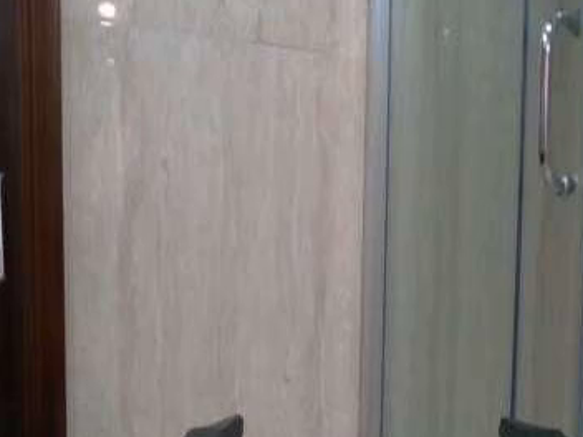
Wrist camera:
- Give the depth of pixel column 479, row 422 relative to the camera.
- 26.4 in
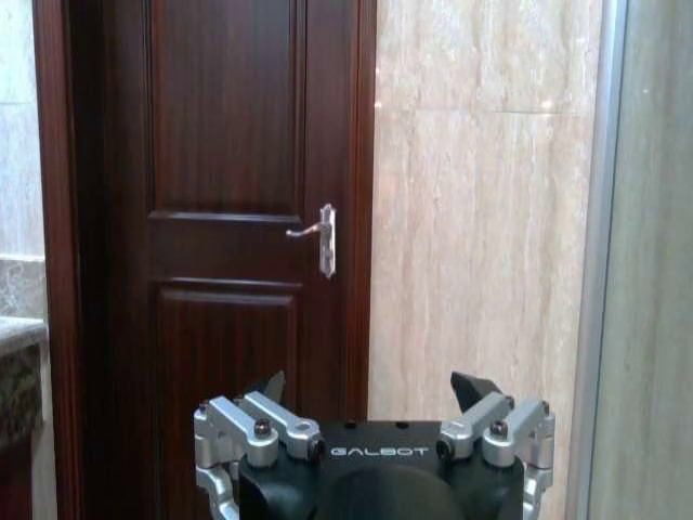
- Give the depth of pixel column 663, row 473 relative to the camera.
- 29.6 in
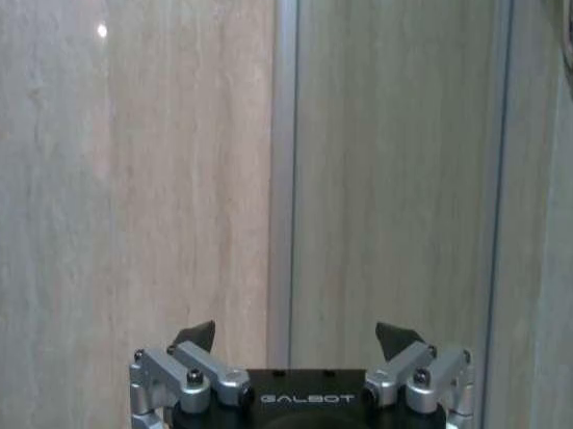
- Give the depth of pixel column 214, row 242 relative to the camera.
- 21.5 in
